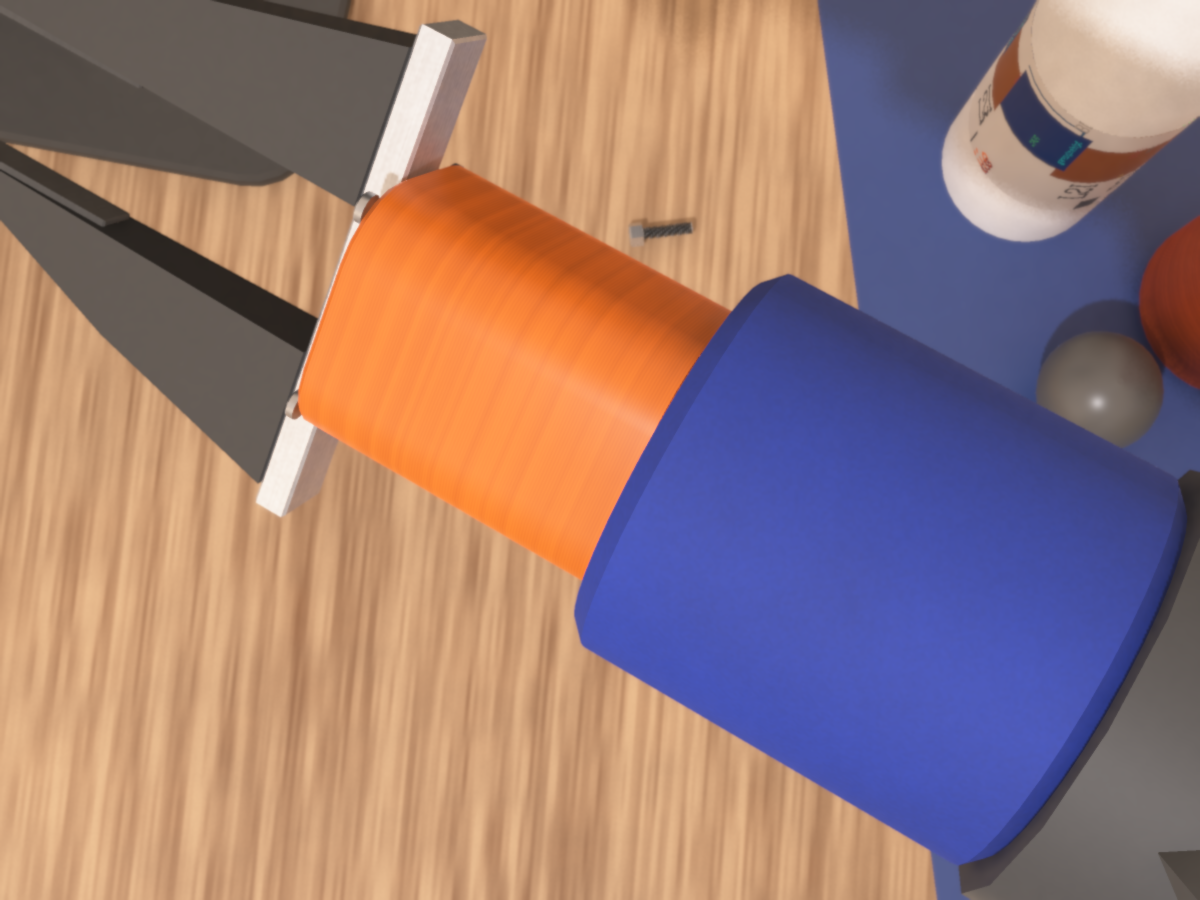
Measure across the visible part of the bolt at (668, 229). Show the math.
Real size ≈ 2.4 cm
Edges: (629, 235), (692, 227)
Size in the image = √((692 − 629)² + (235 − 227)²) = 64 px
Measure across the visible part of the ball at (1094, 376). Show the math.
Real size ≈ 4.1 cm
Edges: (1050, 353), (1159, 410)
Size in the image = √((1159 − 1050)² + (410 − 353)²) = 123 px
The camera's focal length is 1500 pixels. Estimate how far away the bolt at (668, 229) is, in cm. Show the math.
Depth = focal length × real size / size in the image = 1500 × 2.4 / 64 = 56.2 cm
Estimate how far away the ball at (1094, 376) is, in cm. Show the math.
Depth = focal length × real size / size in the image = 1500 × 4.1 / 123 = 50.0 cm
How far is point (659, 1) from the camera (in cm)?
57.0
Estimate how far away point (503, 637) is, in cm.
53.8
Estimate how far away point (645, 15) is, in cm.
56.9
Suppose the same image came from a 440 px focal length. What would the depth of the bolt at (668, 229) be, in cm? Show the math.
Depth = focal length × real size / size in the image = 440 × 2.4 / 64 = 16.5 cm
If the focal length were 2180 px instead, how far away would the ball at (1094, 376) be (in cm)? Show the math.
Depth = focal length × real size / size in the image = 2180 × 4.1 / 123 = 72.7 cm
